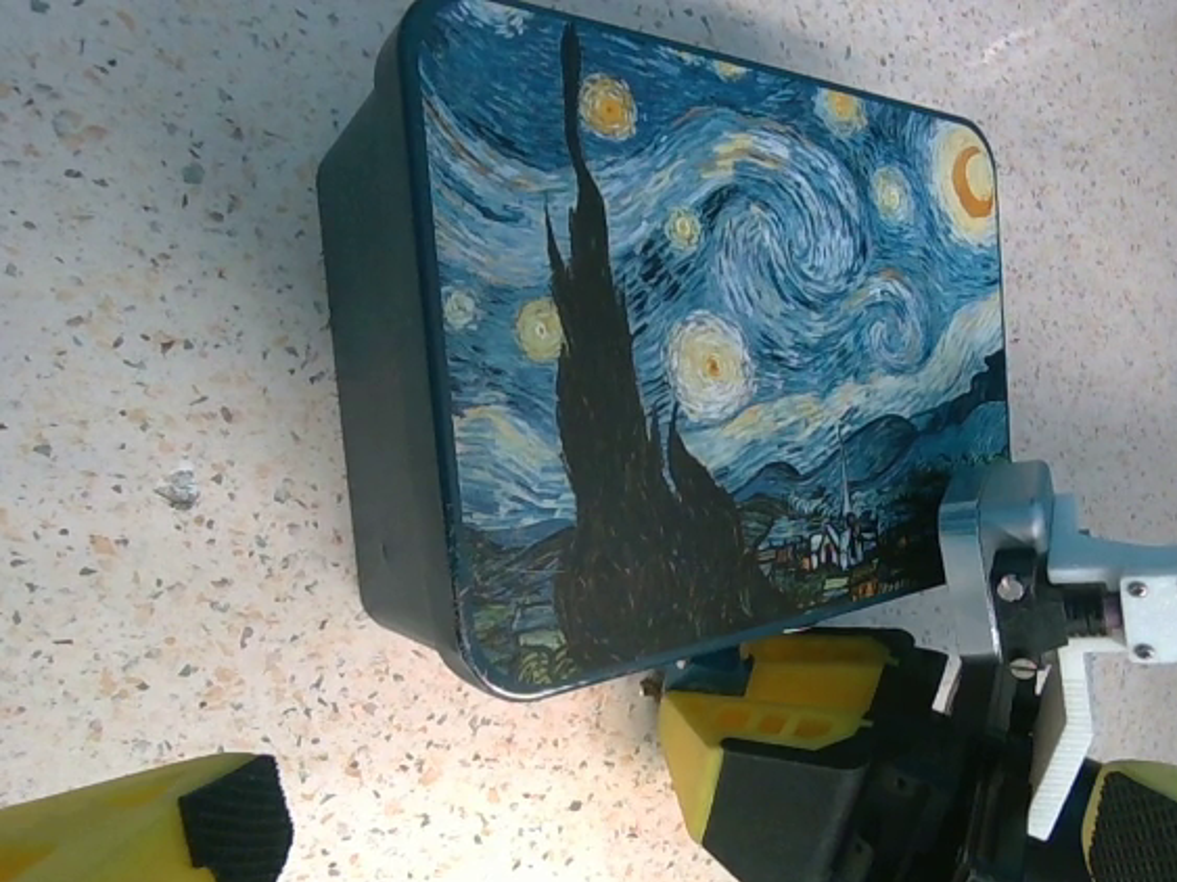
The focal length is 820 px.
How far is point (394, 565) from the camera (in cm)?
17.4
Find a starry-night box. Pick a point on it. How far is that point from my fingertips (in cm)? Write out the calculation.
Where the fingertips would meet: at (680, 799), depth ≈ 9.3 cm
Starry-night box: at (665, 314), depth ≈ 16.8 cm
Forward = object depth - fingertip depth = 16.8 - 9.3 = 7.5 cm
Right of the fingertips ≈ -0.2 cm
Down from the fingertips ≈ -7.3 cm
Total distance = sqrt(forward^2 + right^2 + down^2) = sqrt(7.5^2 + (-0.2)^2 + (-7.3)^2) = 10.5 cm
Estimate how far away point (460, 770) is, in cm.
22.1
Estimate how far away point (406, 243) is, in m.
0.144
